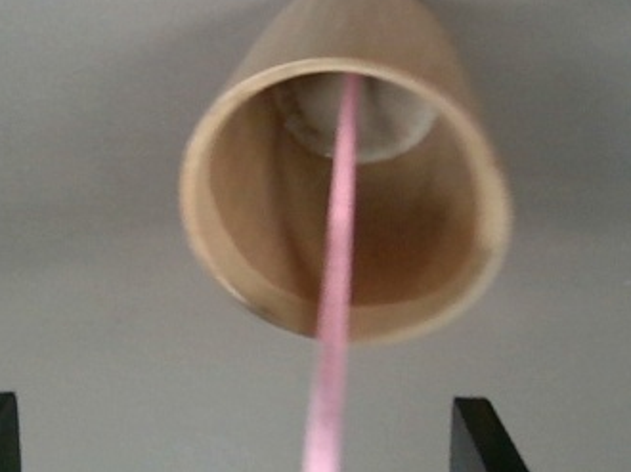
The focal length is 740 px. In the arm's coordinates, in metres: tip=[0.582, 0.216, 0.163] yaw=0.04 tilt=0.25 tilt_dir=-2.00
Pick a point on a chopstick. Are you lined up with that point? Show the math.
Chopstick: pixel (326, 411)
Spot straight below the gripper: (265, 324)
Error right in the picture ~ 0.018 m
Error up in the picture ~ -0.009 m
Picture right, in the arm's axes = (cos(yaw), sin(yaw)) = (cos(0.04), sin(0.04)) = (0.999, 0.040)
Picture up, in the arm's axes = (-sin(yaw), cos(yaw)) = (-0.040, 0.999)
Move = error right * picture right + error up * picture up = 0.018 * (0.999, 0.040) + (-0.009) * (-0.040, 0.999) = (0.018, -0.008) m
Goal = tip + move = (0.582, 0.216) + (0.018, -0.008) = (0.600, 0.208) m
Distance to move = sqrt(0.018**2 + (-0.008)**2) = 0.01970 m
Lined up (within 0.02 m)? 0.01970 < 0.02, so yes
